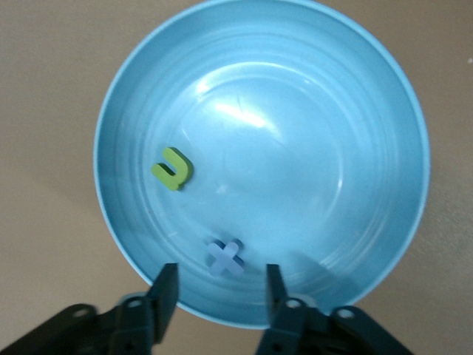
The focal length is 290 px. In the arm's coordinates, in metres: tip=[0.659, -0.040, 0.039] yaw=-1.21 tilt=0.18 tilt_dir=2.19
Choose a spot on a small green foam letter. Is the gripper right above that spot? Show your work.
Small green foam letter: at (173, 180)
Where the gripper would land: (232, 263)
Offset right in the image ≈ -0.039 m
Offset up in the image ≈ 0.058 m
Image right, in the arm's axes = (cos(yaw), sin(yaw)) = (cos(-1.21), sin(-1.21)) = (0.353, -0.936)
Image up, in the arm's axes = (-sin(yaw), cos(yaw)) = (0.936, 0.353)
Move = offset right · image right + offset up · image up = -0.039 · (0.353, -0.936) + 0.058 · (0.936, 0.353) = (0.041, 0.057) m
Goal = tip + move = (0.659, -0.040) + (0.041, 0.057) = (0.700, 0.017) m
Length of the move = √(0.041² + 0.057²) = 0.070 m
Lined up (within 0.02 m)? 0.070 ≥ 0.02, so no
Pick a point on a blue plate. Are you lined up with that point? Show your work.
Blue plate: at (286, 114)
Where the gripper would land: (232, 263)
Offset right in the image ≈ 0.036 m
Offset up in the image ≈ 0.100 m
Image right, in the arm's axes = (cos(yaw), sin(yaw)) = (cos(-1.21), sin(-1.21)) = (0.353, -0.936)
Image up, in the arm's axes = (-sin(yaw), cos(yaw)) = (0.936, 0.353)
Move = offset right · image right + offset up · image up = 0.036 · (0.353, -0.936) + 0.100 · (0.936, 0.353) = (0.106, 0.002) m
Goal = tip + move = (0.659, -0.040) + (0.106, 0.002) = (0.765, -0.038) m
Length of the move = √(0.106² + 0.002²) = 0.106 m
Lined up (within 0.02 m)? 0.106 ≥ 0.02, so no
